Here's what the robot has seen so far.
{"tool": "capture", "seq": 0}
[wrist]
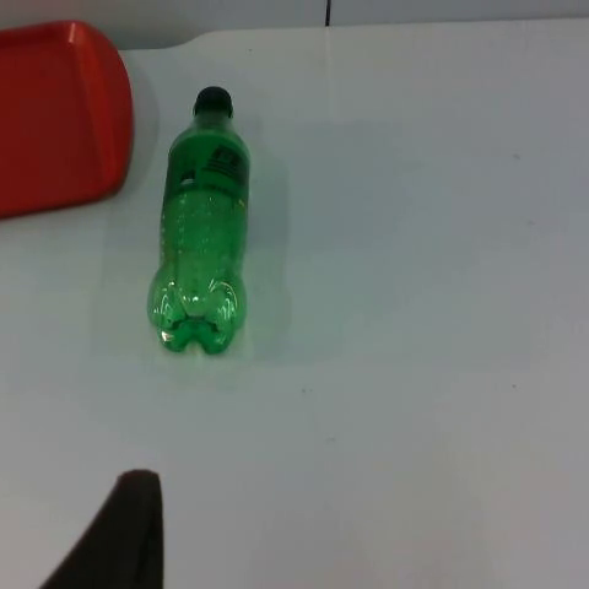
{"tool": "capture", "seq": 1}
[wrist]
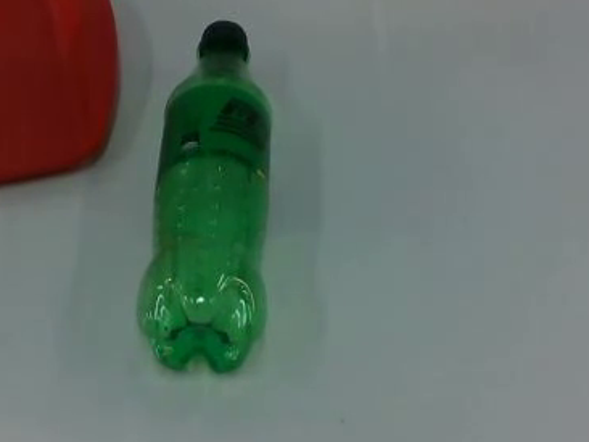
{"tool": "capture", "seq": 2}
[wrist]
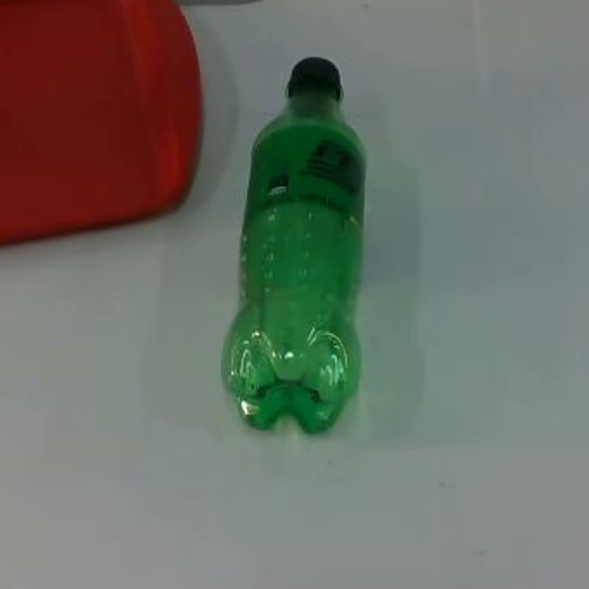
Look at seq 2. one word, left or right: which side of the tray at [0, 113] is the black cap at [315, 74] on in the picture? right
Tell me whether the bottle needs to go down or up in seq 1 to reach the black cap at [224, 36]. up
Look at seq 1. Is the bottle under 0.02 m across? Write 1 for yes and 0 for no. 0
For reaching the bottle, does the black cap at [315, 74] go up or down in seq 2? down
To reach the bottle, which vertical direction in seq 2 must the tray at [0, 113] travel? down
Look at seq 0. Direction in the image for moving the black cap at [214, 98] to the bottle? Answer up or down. down
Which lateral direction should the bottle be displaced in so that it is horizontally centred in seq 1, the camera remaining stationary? right
